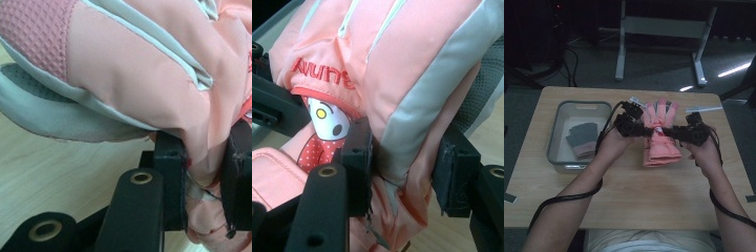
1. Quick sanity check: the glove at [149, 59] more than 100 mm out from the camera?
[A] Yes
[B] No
[B] No
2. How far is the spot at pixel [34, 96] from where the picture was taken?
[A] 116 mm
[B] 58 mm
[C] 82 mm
[C] 82 mm
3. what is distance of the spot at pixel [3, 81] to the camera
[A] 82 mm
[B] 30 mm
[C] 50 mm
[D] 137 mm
[A] 82 mm
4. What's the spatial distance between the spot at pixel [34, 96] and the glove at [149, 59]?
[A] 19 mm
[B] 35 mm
[B] 35 mm
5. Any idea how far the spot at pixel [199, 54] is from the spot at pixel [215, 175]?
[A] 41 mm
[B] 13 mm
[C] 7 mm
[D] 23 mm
[A] 41 mm
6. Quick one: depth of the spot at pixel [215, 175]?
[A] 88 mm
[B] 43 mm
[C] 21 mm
[A] 88 mm
